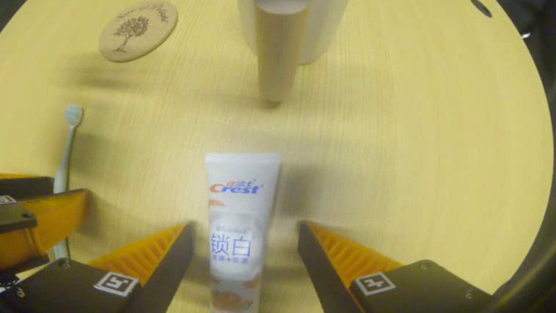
the surface at column 143, row 53 observed depth:
18 centimetres.
depth reading for the surface at column 224, row 55:
18 centimetres.
lens-to-surface at column 404, row 174 distance:
18 centimetres.
lens-to-surface at column 278, row 97 distance:
16 centimetres.
foreground pick, the surface at column 344, row 259 vs the surface at column 240, row 39:
The surface at column 344, row 259.
the surface at column 143, row 53 distance from the surface at column 240, row 39:
10 centimetres.
